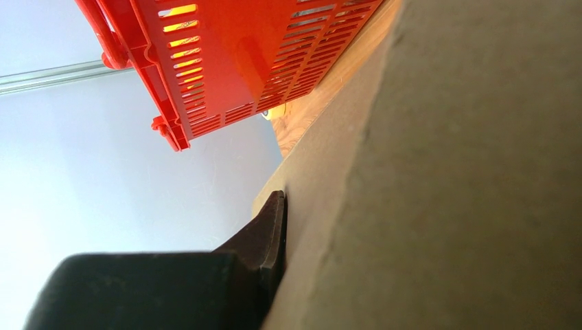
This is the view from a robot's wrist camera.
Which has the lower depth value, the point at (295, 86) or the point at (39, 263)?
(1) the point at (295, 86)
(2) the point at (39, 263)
1
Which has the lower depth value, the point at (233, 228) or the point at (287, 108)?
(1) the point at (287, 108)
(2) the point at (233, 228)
1
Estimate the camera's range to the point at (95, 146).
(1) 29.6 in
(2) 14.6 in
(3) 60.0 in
1
